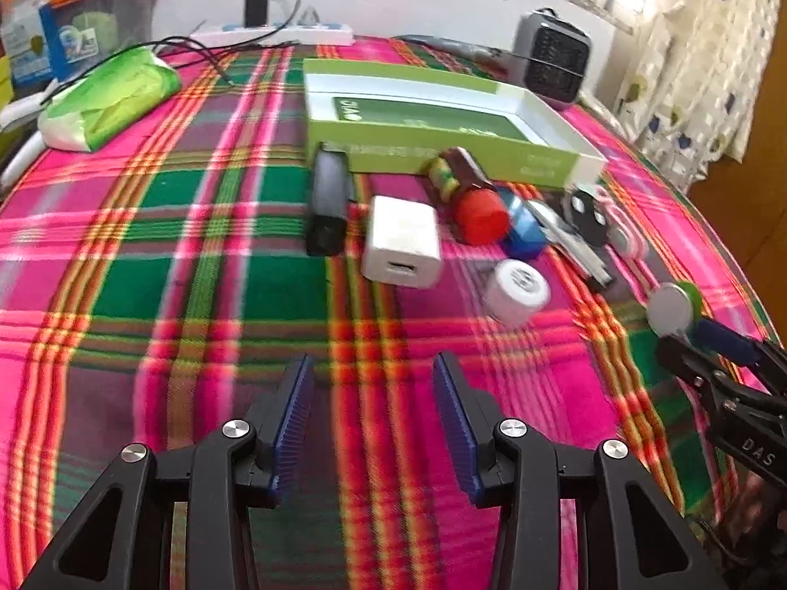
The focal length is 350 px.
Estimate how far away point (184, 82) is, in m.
0.30
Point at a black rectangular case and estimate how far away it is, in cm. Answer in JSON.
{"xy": [326, 201], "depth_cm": 15.4}
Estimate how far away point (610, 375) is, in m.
0.14
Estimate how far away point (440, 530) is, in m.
0.09
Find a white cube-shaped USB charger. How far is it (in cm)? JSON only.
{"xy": [402, 242], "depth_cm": 15.0}
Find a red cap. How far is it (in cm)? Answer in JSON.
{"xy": [468, 200], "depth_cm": 17.4}
